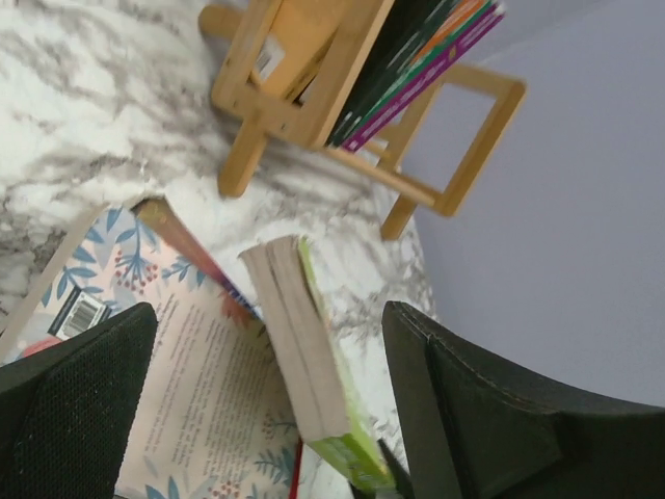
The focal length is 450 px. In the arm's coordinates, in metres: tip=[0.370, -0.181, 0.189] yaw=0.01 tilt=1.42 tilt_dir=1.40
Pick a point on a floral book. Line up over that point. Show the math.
Floral book: pixel (213, 444)
Going straight down, the gripper lands at: (25, 381)
Error right in the image ≈ 0.084 m
Error up in the image ≈ -0.032 m
Image right, in the arm's axes = (cos(yaw), sin(yaw)) = (cos(0.01), sin(0.01)) = (1.000, 0.010)
Image up, in the arm's axes = (-sin(yaw), cos(yaw)) = (-0.010, 1.000)
Move = error right * image right + error up * image up = 0.084 * (1.000, 0.010) + (-0.032) * (-0.010, 1.000) = (0.084, -0.031) m
New position = tip + move = (0.370, -0.181) + (0.084, -0.031) = (0.454, -0.212) m
Length of the move = sqrt(0.084^2 + (-0.031)^2) = 0.090 m
Lined up before the move (within 0.02 m)? 0.090 >= 0.02, so no
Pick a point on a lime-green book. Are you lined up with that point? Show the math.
Lime-green book: pixel (326, 405)
Going straight down, the gripper lands at: (25, 381)
Error right in the image ≈ 0.080 m
Error up in the image ≈ -0.019 m
Image right, in the arm's axes = (cos(yaw), sin(yaw)) = (cos(0.01), sin(0.01)) = (1.000, 0.010)
Image up, in the arm's axes = (-sin(yaw), cos(yaw)) = (-0.010, 1.000)
Move = error right * image right + error up * image up = 0.080 * (1.000, 0.010) + (-0.019) * (-0.010, 1.000) = (0.080, -0.018) m
New position = tip + move = (0.370, -0.181) + (0.080, -0.018) = (0.450, -0.199) m
Length of the move = sqrt(0.080^2 + (-0.018)^2) = 0.082 m
Lined up (within 0.02 m)? 0.082 >= 0.02, so no
